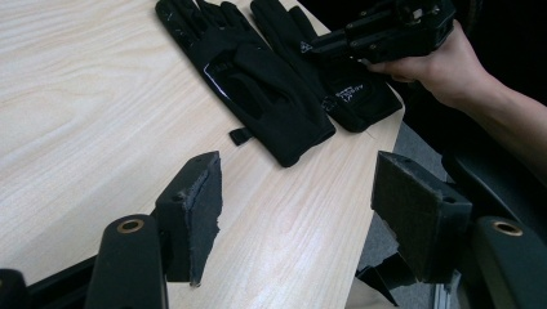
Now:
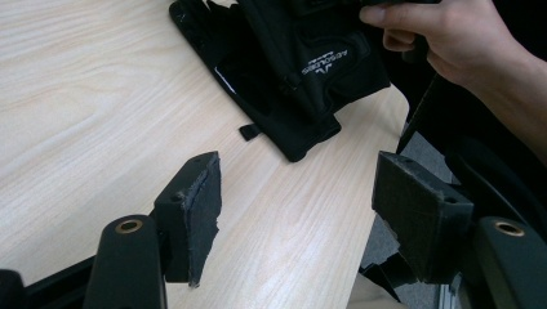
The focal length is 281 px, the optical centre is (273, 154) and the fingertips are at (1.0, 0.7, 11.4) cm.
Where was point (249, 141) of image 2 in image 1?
[239, 146]
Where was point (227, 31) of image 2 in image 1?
[217, 30]
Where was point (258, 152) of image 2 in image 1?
[249, 157]
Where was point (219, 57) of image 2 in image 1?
[209, 57]
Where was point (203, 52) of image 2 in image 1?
[191, 52]
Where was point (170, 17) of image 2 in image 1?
[157, 16]
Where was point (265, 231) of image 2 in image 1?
[256, 241]
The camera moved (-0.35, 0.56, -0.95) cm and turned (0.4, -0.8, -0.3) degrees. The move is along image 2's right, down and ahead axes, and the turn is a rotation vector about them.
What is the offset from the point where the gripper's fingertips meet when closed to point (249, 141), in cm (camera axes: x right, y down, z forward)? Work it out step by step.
In image 1: (239, 146)
Lens distortion: small
Corrected for the turn = (239, 146) rotated by (-0.4, 0.8, 0.3) degrees = (243, 148)
Disparity in y = 148 - 141 = 7 px, too small to triangulate
Depth by eye ≈ 24.2 cm
Right of the camera = (x - centre x) × depth / focal length = (249 - 273) × 24.2 / 281 = -2.1 cm
Down from the camera = (y - centre y) × depth / focal length = (141 - 154) × 24.2 / 281 = -1.1 cm
Offset = (right, down, depth) - fingertips = (-2.1, -1.1, 24.2) - (1.0, 0.7, 11.4) = (-3.1, -1.8, 12.8) cm
Is that point where the fingertips would close? no
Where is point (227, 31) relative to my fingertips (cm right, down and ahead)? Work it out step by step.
In image 1: (217, 30)
Lens distortion: small
Corrected for the turn = (217, 30) rotated by (-0.4, 0.8, 0.3) degrees = (222, 32)
Disparity in x = 222 - 227 = -5 px, too small to triangulate
Depth by eye ≈ 27.4 cm
Right of the camera = (x - centre x) × depth / focal length = (227 - 273) × 27.4 / 281 = -4.5 cm
Down from the camera = (y - centre y) × depth / focal length = (31 - 154) × 27.4 / 281 = -12.0 cm
Offset = (right, down, depth) - fingertips = (-4.5, -12.0, 27.4) - (1.0, 0.7, 11.4) = (-5.5, -12.7, 16.0) cm
Is that point where the fingertips would close? no
